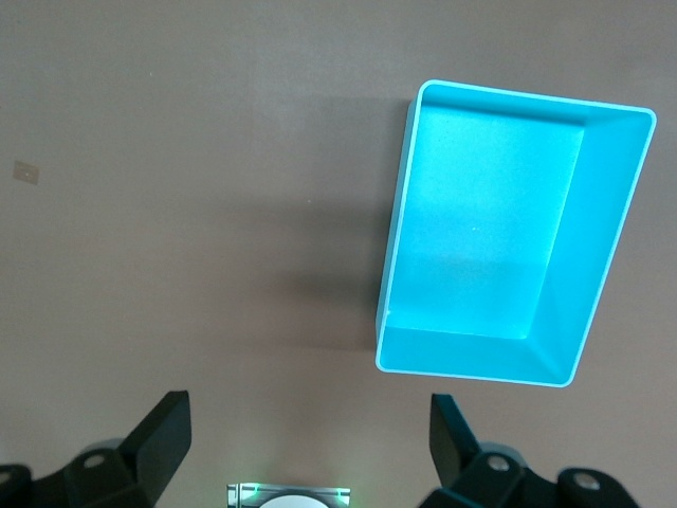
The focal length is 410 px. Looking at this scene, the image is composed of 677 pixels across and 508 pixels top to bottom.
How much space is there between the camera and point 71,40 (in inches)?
18.25

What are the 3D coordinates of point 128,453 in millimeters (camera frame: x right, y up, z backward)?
(-59, -55, -113)

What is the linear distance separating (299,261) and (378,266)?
0.10 metres

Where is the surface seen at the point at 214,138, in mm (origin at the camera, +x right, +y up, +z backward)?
(-154, 143, -497)

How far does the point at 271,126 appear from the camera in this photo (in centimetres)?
49.3

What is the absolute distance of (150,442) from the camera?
0.388 feet

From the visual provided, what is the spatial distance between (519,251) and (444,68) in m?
0.25

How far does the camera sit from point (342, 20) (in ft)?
1.51

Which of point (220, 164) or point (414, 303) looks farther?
point (414, 303)

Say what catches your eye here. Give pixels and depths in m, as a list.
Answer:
- turquoise bin (607, 234): 0.443 m

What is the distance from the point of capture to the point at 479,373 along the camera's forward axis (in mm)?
493

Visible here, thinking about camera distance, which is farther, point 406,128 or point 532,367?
point 532,367

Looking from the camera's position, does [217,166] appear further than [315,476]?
No

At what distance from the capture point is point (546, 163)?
510mm

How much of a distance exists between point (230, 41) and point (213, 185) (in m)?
0.17

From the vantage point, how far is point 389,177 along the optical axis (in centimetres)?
51.3

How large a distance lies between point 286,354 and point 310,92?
0.35 metres

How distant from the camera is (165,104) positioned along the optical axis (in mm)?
484
